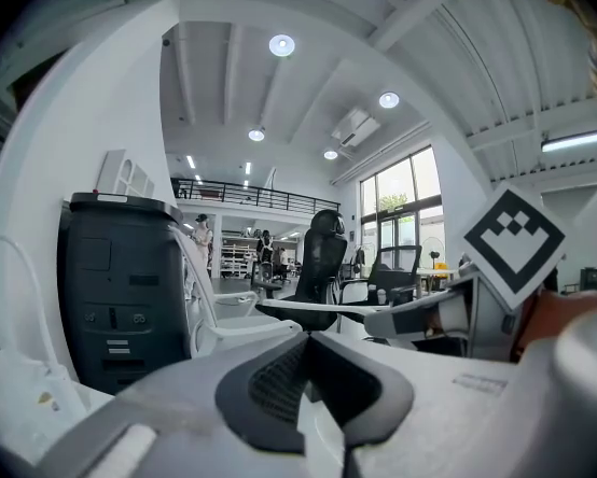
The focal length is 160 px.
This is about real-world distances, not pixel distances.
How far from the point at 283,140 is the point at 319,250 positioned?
19.204 feet

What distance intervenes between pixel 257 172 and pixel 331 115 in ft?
10.424

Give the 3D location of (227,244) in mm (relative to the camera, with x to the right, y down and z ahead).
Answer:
(-2527, 195, 5570)

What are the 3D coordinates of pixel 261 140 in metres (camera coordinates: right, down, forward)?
(-1.299, -3.445, 5.173)

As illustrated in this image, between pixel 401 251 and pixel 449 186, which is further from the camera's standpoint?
pixel 449 186

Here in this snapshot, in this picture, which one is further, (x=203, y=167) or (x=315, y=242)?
(x=203, y=167)

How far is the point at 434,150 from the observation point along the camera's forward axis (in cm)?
325.0

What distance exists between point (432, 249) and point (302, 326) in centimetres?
424.5

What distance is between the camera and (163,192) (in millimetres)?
2573

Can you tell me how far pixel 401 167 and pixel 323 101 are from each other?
3051mm

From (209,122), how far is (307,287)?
618.8 centimetres

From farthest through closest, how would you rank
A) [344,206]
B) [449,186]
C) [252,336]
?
[344,206] → [449,186] → [252,336]

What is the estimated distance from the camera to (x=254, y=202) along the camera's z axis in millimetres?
5788

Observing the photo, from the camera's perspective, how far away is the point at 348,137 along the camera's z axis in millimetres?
4297

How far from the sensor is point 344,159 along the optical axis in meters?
5.841

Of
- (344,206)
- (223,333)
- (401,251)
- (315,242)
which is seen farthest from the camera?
(344,206)

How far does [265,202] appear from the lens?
583.2cm

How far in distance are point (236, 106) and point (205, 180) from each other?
2.729m

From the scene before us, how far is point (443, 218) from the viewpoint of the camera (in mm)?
3152

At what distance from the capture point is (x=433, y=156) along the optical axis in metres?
3.452

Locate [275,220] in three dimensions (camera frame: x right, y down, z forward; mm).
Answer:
(-827, -677, 5767)

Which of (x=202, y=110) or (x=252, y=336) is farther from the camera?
(x=202, y=110)

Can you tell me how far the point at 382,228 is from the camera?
5.099 m
